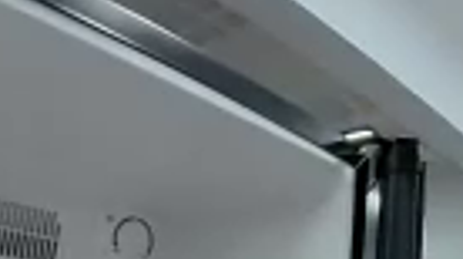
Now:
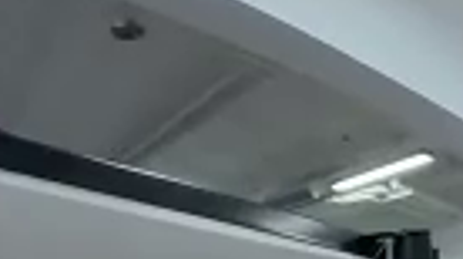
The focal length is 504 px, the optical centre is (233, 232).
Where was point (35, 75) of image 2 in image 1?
out of view
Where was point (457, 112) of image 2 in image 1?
[415, 89]
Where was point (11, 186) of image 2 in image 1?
out of view
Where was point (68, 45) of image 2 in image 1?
out of view
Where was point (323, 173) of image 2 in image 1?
hidden
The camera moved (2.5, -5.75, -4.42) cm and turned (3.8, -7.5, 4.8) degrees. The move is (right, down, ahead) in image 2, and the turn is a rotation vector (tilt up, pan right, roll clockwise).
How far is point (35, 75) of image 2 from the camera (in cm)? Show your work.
Same point in image 1: out of view, so can't triangulate
Depth: about 326.7 cm
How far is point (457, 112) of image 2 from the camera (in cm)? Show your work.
Same point in image 1: (415, 89)
Lens distortion: too large to triangulate
Depth: about 215.3 cm
